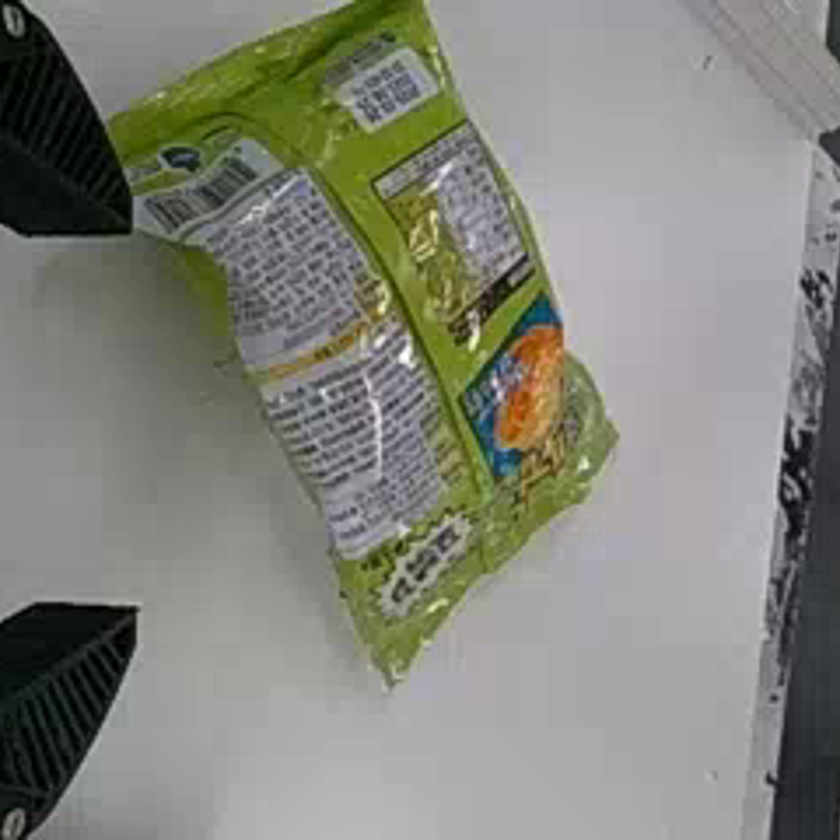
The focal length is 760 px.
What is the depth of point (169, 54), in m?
0.292
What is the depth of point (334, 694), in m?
0.303
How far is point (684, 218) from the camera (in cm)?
47.8
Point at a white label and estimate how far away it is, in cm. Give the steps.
Pixel: (393, 89)
Edge pixels: (371, 65), (401, 113)
Size in the image = sqrt((401 - 371)^2 + (113 - 65)^2) = 57 px
Physical size ≈ 1.9 cm
Depth = focal length * physical size / size in the image = 760 * 1.9 / 57 = 25.3 cm
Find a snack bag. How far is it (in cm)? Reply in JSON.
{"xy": [320, 183], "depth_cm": 25.0}
